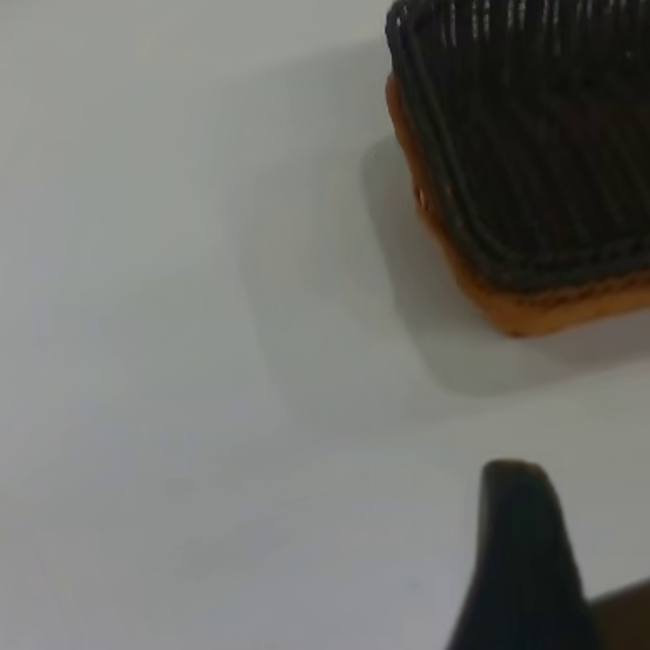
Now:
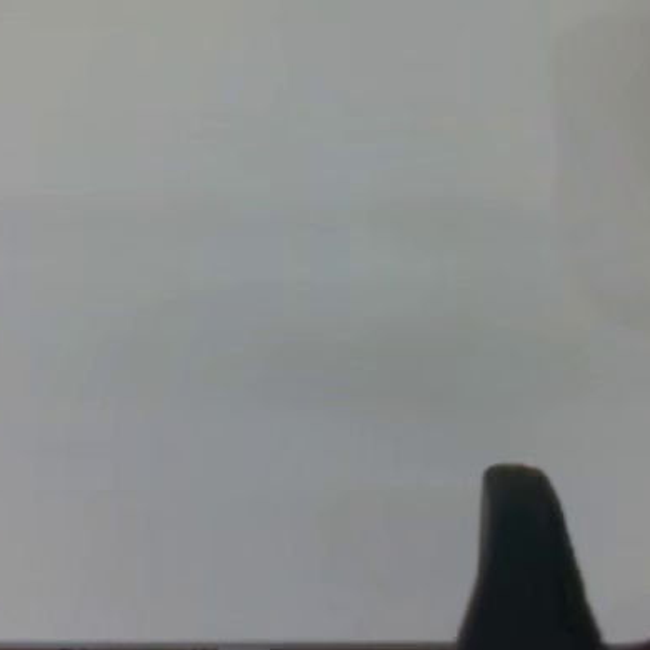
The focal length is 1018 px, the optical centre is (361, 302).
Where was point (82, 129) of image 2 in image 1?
out of view
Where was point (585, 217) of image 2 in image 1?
[283, 348]
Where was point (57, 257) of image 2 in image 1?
out of view
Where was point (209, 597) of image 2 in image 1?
out of view
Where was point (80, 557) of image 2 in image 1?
out of view
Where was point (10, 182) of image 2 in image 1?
out of view
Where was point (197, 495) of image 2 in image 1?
out of view
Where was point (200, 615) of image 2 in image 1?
out of view
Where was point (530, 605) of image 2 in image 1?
on the gripper
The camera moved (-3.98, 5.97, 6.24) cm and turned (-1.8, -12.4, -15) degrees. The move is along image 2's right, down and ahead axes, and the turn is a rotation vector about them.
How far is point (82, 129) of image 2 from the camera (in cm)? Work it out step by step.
In image 1: out of view, so can't triangulate
Depth ~ 60.1 cm
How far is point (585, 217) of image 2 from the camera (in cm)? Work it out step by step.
In image 1: (283, 348)
Lens distortion: small
With the camera's turn undone = (283, 348) rotated by (1.8, 12.4, 15) degrees = (497, 323)
Disparity in y = 323 - 217 = 106 px
Pixels from centre = 323 - 302 = 21 px
Depth = (focal length * move down - pixels from centre * move ahead) / disparity = (1018 * 5.97 - 21 * 6.24) / 106 = (6077.46 - 131.04) / 106 = 5946.42 / 106 = 56.1 cm
